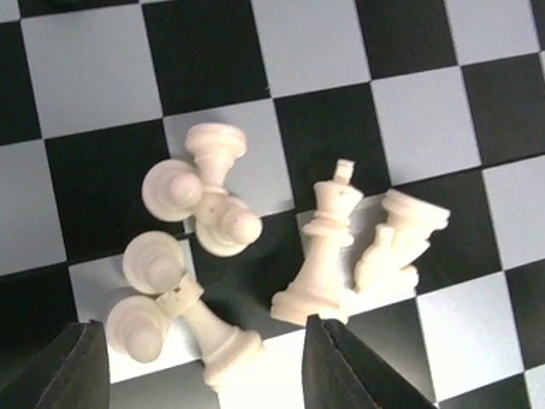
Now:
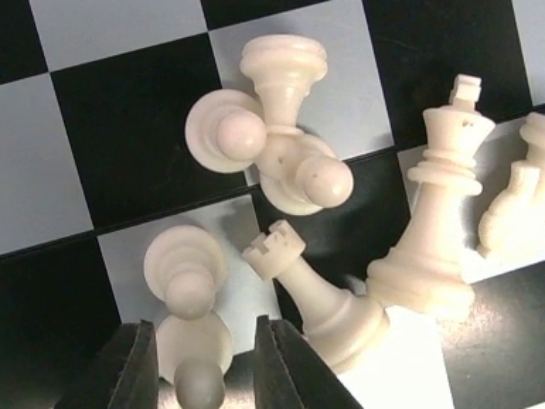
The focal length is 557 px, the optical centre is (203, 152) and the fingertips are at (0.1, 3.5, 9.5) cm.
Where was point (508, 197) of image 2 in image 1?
[374, 249]
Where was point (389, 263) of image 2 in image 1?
[288, 293]
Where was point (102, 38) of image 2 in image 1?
[85, 117]
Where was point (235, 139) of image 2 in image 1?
[181, 191]
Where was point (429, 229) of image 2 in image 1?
[316, 268]
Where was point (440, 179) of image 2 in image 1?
[324, 231]
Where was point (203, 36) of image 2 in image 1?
[158, 120]
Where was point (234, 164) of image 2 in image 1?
[177, 214]
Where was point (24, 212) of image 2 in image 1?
[13, 245]
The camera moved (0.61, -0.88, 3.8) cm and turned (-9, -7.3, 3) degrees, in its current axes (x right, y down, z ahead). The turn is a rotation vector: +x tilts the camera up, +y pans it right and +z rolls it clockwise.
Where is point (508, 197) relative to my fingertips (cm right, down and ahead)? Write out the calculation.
Same point in image 1: (374, 249)
Lens distortion: small
Without the rotation = (374, 249) rotated by (9, 7.3, -3) degrees = (455, 152)
Disparity in x = 455 − 508 = -53 px
Pixels from centre = 455 − 203 = 252 px
Depth = (focal length × move right − pixels from centre × move ahead) / disparity = (557 × 0.61 − 252 × 3.8) / (-53) = (339.77 − 957.6) / (-53) = -617.83 / (-53) = 11.7 cm
Right of the camera = (x − centre x) × depth / focal length = (508 − 203) × 11.7 / 557 = 6.4 cm
Down from the camera = (y − centre y) × depth / focal length = (197 − 152) × 11.7 / 557 = 0.9 cm
Offset = (right, down, depth) − fingertips = (6.4, 0.9, 11.7) − (0.1, 3.5, 9.5) = (6.3, -2.6, 2.2) cm
Between the fingers? no
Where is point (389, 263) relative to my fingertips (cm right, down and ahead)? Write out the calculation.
Same point in image 1: (288, 293)
Lens distortion: small
Without the rotation = (288, 293) rotated by (9, 7.3, -3) degrees = (364, 199)
Disparity in y = 199 − 263 = -64 px
Pixels from centre = 199 − 152 = 47 px
Depth = (focal length × move down − pixels from centre × move ahead) / disparity = (557 × (-0.88) − 47 × 3.8) / (-64) = (-490.16 − 178.6) / (-64) = -668.76 / (-64) = 10.4 cm
Right of the camera = (x − centre x) × depth / focal length = (389 − 203) × 10.4 / 557 = 3.5 cm
Down from the camera = (y − centre y) × depth / focal length = (263 − 152) × 10.4 / 557 = 2.1 cm
Offset = (right, down, depth) − fingertips = (3.5, 2.1, 10.4) − (0.1, 3.5, 9.5) = (3.4, -1.4, 0.9) cm
Between the fingers? maybe
